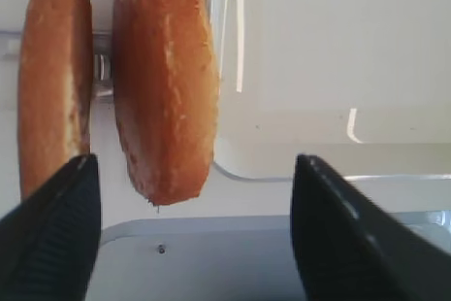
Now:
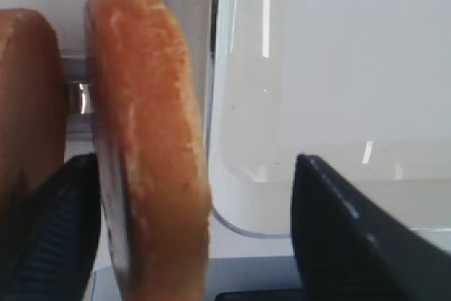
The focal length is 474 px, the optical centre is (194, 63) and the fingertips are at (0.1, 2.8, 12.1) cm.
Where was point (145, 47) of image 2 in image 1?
out of view
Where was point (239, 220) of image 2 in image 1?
[230, 166]
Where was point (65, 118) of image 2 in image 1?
[92, 81]
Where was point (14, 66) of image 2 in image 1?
[77, 10]
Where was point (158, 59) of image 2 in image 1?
out of view
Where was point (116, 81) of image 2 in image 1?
[155, 7]
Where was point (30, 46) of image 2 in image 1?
[82, 5]
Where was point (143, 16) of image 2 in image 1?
out of view
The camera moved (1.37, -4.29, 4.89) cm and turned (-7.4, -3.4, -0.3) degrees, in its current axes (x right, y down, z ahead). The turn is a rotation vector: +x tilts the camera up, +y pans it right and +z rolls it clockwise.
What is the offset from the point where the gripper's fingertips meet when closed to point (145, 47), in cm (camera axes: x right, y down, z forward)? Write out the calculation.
Same point in image 1: out of view, so can't triangulate
Estimated depth ≈ 10.6 cm
Right of the camera = (x - centre x) × depth / focal length = (145 - 194) × 10.6 / 474 = -1.1 cm
Down from the camera = (y - centre y) × depth / focal length = (47 - 63) × 10.6 / 474 = -0.4 cm
Offset = (right, down, depth) - fingertips = (-1.1, -0.4, 10.6) - (0.1, 2.8, 12.1) = (-1.2, -3.2, -1.5) cm
Between the fingers? no
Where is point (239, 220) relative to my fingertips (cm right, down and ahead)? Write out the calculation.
Same point in image 1: (230, 166)
Lens distortion: small
Corrected for the turn = (230, 166) rotated by (7.4, 3.4, 0.3) degrees = (257, 104)
Shift in y = 104 - 220 = -116 px
Pixels from centre = 104 - 63 = 41 px
Depth = (focal length × move down - pixels from centre × move ahead) / shift = (474 × (-4.29) - 41 × 4.89) / (-116) = (-2033.46 - 200.49) / (-116) = -2233.95 / (-116) = 19.3 cm
Right of the camera = (x - centre x) × depth / focal length = (239 - 194) × 19.3 / 474 = 1.8 cm
Down from the camera = (y - centre y) × depth / focal length = (220 - 63) × 19.3 / 474 = 6.4 cm
Offset = (right, down, depth) - fingertips = (1.8, 6.4, 19.3) - (0.1, 2.8, 12.1) = (1.7, 3.6, 7.2) cm
Between the fingers? no
